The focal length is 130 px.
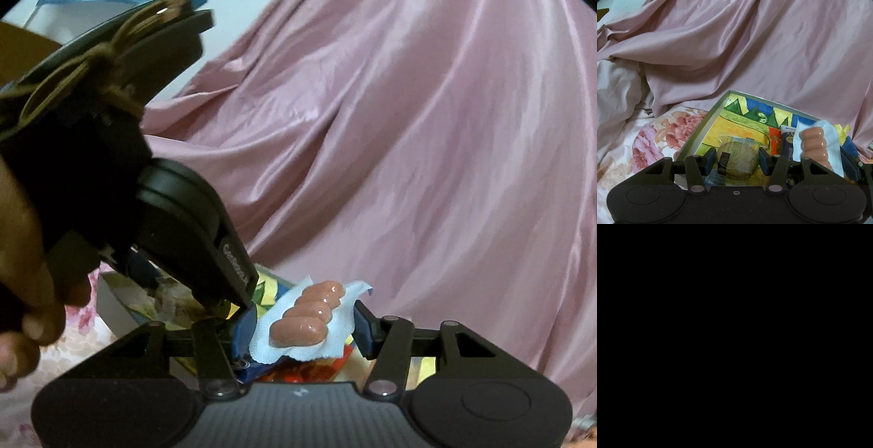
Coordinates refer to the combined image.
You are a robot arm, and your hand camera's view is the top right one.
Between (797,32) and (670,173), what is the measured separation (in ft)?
1.533

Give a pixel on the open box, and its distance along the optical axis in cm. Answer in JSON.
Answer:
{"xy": [707, 120], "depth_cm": 22.6}

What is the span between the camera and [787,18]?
0.329m

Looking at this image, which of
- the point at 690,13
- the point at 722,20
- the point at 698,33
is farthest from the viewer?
the point at 690,13

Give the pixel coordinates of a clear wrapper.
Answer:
(737, 159)

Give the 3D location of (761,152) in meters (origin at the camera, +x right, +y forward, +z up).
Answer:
(0.025, 0.122, -0.039)

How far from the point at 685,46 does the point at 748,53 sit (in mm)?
218

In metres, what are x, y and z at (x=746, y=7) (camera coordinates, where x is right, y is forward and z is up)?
(0.025, 0.244, 0.250)

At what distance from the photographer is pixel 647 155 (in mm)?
192

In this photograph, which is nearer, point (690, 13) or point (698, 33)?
point (698, 33)

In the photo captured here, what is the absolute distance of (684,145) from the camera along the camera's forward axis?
0.521 ft

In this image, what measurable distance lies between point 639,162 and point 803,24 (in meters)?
0.562

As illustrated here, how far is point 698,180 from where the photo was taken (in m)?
0.064

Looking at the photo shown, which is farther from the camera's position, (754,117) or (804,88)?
(804,88)

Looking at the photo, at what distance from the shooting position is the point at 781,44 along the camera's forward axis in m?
0.367

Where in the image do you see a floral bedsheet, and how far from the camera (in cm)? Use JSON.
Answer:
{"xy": [652, 140], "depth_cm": 19.9}

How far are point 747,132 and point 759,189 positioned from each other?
0.655ft

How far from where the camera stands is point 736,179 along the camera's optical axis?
0.397 ft

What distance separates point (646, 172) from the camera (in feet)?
0.216

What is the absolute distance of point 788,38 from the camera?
13.96 inches
